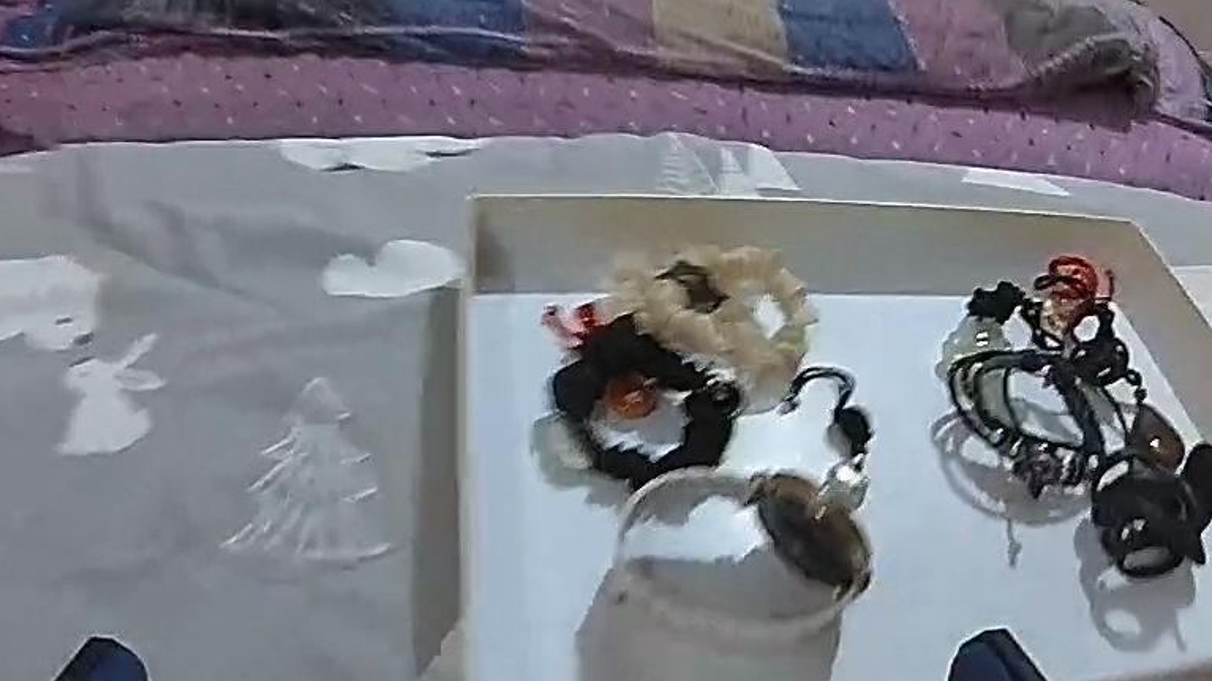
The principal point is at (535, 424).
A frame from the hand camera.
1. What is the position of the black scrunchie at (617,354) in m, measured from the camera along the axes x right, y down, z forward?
(0.027, -0.007, 0.351)
